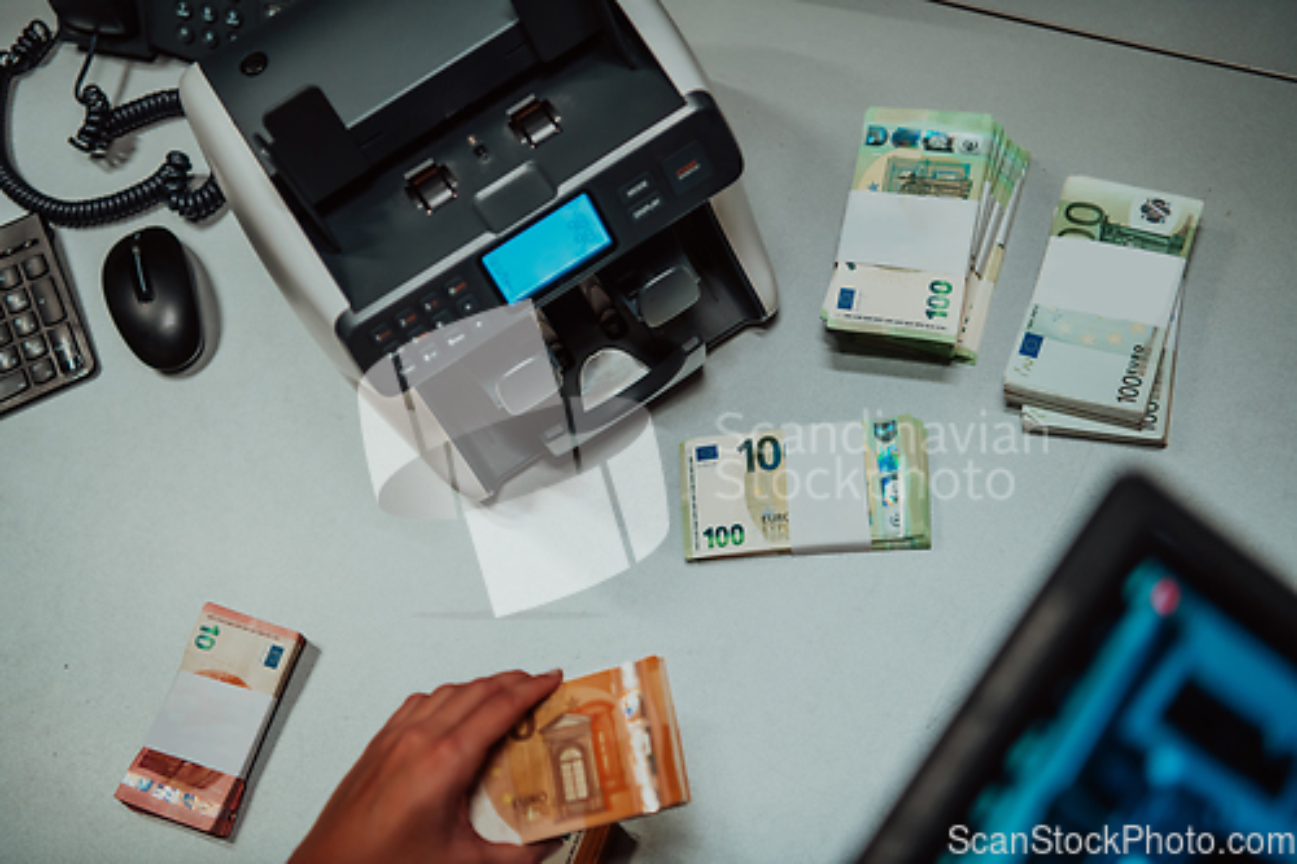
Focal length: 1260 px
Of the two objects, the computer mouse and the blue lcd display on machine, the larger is the computer mouse.
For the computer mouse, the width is 6 cm.
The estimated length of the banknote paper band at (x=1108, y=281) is 8 cm.
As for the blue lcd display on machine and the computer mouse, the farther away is the computer mouse.
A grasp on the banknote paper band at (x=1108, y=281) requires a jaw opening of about 4 cm.
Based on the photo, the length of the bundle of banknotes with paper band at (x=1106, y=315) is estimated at 15 cm.
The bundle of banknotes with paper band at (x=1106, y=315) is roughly 9 cm across.
